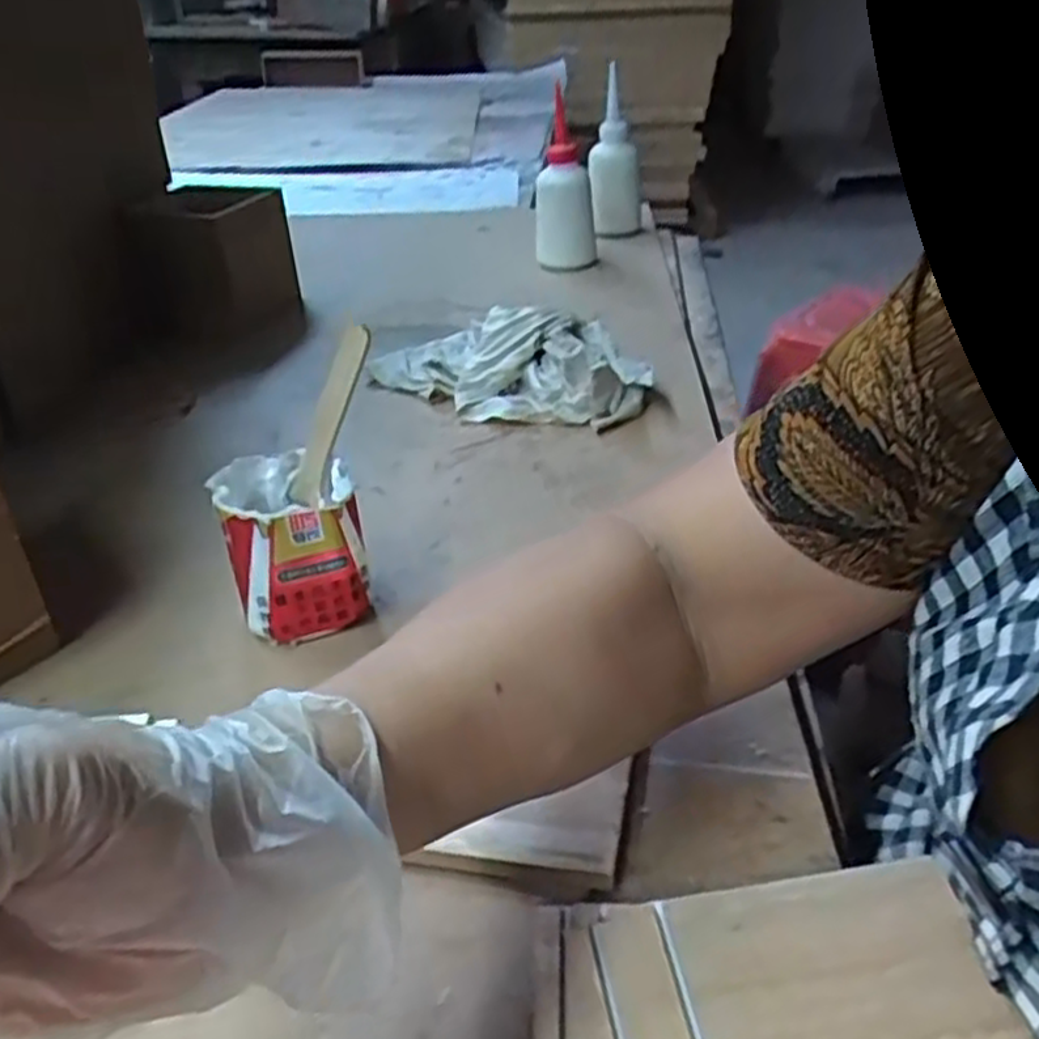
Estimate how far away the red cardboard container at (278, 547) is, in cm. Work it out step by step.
Edges: (267, 455), (323, 637)
Real size ≈ 9.9 cm
Size in pixels = √((323 − 267)² + (637 − 455)²) = 190 px
Focal length ≈ 930 px
Depth = focal length × real size ÷ size in pixels = 930 × 9.9 ÷ 190 = 48.5 cm
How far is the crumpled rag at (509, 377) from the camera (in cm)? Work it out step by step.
Edges: (367, 364), (653, 384)
Real size ≈ 21.9 cm
Size in pixels = √((653 − 367)² + (384 − 364)²) = 287 px
Depth = focal length × real size ÷ size in pixels = 930 × 21.9 ÷ 287 = 71.0 cm
